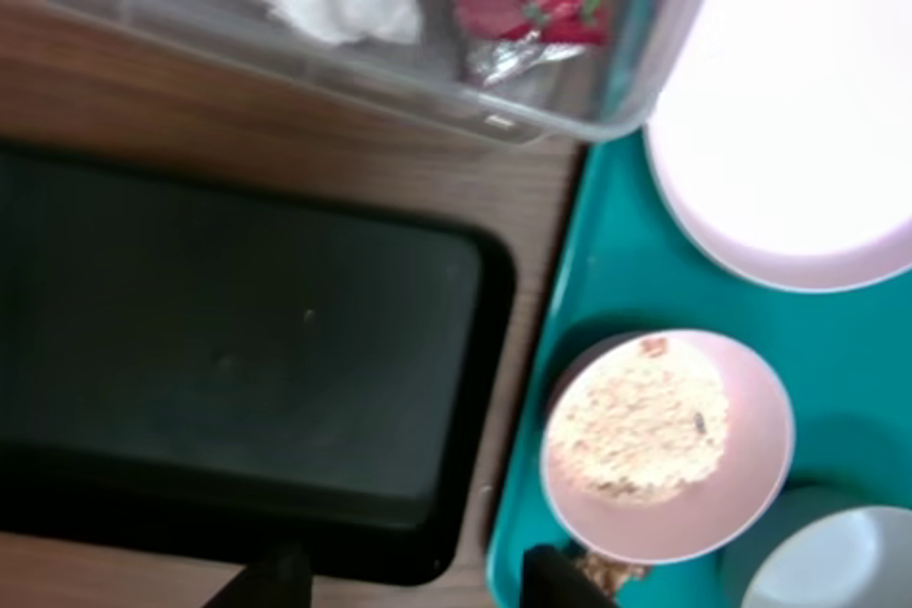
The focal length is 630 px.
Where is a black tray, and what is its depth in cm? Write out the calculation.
Pixel: (195, 353)
Edges: (140, 546), (209, 185)
Apparent span = sqrt((209 - 140)^2 + (546 - 185)^2) = 368 px
Actual span: about 18.3 cm
Depth = focal length * actual span / apparent span = 630 * 18.3 / 368 = 31.3 cm
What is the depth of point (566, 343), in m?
0.325
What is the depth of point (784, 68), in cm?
29.1
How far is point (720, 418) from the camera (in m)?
0.323
